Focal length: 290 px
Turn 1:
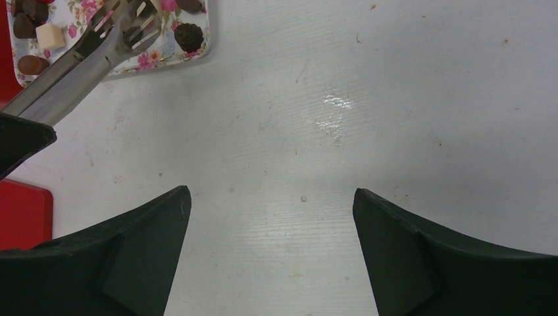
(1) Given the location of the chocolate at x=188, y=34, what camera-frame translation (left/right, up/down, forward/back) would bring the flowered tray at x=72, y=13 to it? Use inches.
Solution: 6.4 inches right, 2.1 inches down and 2.3 inches back
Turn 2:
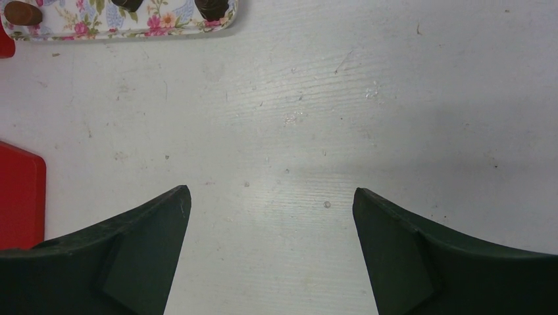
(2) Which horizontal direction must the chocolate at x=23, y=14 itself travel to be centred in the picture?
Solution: right
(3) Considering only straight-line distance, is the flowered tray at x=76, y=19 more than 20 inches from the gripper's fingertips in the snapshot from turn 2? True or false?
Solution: false
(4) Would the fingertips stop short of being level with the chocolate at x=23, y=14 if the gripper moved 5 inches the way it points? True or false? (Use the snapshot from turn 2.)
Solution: true
